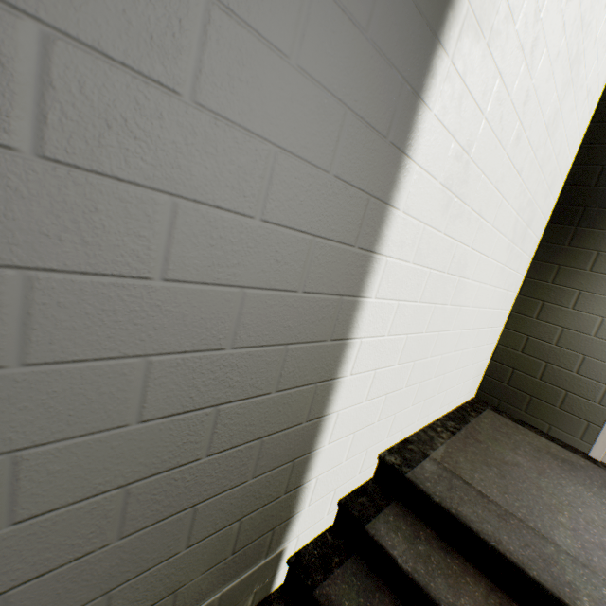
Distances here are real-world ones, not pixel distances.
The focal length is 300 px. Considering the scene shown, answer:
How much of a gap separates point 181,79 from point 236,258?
1.13 ft

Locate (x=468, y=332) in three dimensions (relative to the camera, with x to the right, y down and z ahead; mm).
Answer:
(1193, 215, 2188)

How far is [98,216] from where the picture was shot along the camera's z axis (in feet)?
1.66

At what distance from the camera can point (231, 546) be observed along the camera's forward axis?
1.08 metres

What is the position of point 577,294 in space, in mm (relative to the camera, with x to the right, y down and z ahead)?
(2304, -68, 2547)

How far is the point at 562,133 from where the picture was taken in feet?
7.00

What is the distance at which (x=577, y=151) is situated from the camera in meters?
2.58

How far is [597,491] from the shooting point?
1971 mm

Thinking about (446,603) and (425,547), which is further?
(425,547)

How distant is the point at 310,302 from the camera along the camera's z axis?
934mm

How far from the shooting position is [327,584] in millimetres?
1344

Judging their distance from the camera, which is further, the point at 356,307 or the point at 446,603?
the point at 446,603

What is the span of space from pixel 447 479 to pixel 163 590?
147 cm

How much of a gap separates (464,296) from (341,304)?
1202mm

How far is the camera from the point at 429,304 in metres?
1.55

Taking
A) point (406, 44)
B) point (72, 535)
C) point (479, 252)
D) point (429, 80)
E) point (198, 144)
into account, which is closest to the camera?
point (198, 144)

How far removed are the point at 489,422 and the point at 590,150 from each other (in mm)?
2426

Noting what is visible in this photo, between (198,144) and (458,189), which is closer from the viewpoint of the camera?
(198,144)

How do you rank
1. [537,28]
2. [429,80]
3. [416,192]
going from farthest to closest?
[537,28]
[416,192]
[429,80]

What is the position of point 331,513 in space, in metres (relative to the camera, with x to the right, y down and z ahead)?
(0.15, 1.11, 1.60)

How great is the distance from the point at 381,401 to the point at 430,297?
22.9 inches

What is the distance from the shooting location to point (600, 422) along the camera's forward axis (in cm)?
242

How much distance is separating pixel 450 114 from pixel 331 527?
2.00 metres
